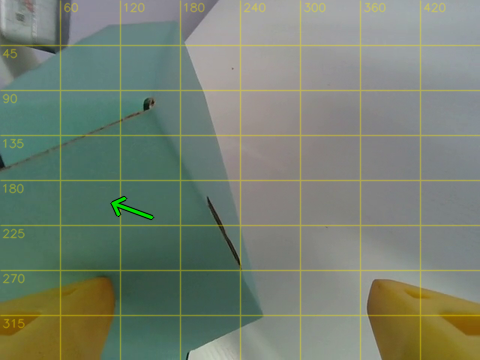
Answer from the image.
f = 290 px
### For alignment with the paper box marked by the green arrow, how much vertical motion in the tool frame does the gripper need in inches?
1.3 in up

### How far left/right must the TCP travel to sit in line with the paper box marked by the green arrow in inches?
1.4 in left

